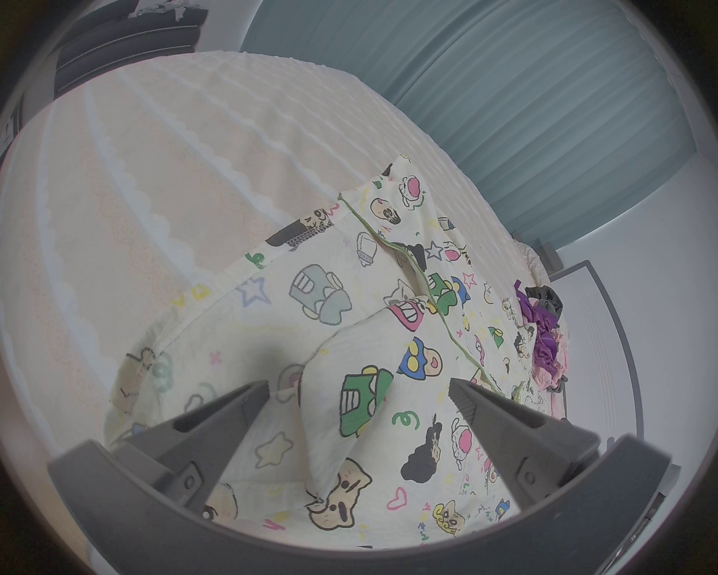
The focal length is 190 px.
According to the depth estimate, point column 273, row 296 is 11.7 cm from the camera.
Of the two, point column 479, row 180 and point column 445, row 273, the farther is point column 479, row 180.
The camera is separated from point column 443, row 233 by 29.0 cm.
